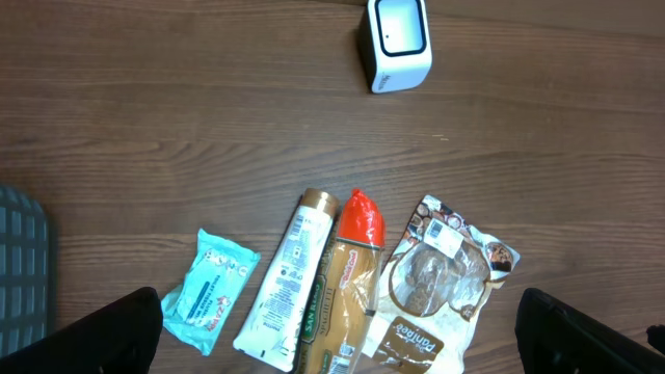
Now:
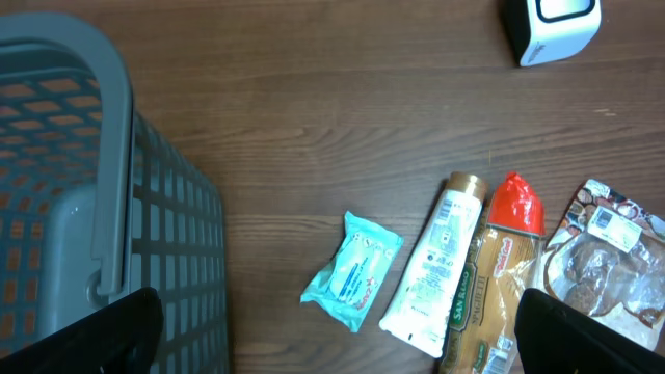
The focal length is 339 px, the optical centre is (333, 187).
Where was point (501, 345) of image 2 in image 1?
[343, 352]
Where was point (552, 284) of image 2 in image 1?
[395, 290]
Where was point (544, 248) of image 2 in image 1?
[389, 258]
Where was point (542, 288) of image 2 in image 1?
[387, 294]
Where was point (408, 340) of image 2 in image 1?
[261, 357]
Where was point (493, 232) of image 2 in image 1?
[341, 245]
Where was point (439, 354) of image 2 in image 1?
[289, 368]
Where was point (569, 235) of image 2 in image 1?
[410, 245]
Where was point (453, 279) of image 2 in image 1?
[303, 293]
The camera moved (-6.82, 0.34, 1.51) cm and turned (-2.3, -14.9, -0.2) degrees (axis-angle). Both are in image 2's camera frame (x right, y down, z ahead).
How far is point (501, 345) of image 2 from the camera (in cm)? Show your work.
Same point in image 1: (343, 352)
Lens distortion: small
With the camera's turn undone = (343, 352) rotated by (2.3, 14.9, 0.2) degrees = (432, 342)
Shift in x = 432 - 501 = -69 px
Pixels from centre = 432 - 333 = 99 px
Depth = (focal length * move right - pixels from centre * move ahead) / shift = (339 * (-6.82) - 99 * 1.51) / (-69) = (-2311.98 - 149.49) / (-69) = -2461.47 / (-69) = 35.7 cm
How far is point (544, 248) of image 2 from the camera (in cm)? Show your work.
Same point in image 1: (389, 258)
Lens distortion: small
With the camera's turn undone = (389, 258) rotated by (2.3, 14.9, 0.2) degrees = (485, 249)
Shift in x = 485 - 544 = -59 px
Pixels from centre = 485 - 333 = 152 px
Depth = (focal length * move right - pixels from centre * move ahead) / shift = (339 * (-6.82) - 152 * 1.51) / (-59) = (-2311.98 - 229.52) / (-59) = -2541.5 / (-59) = 43.1 cm
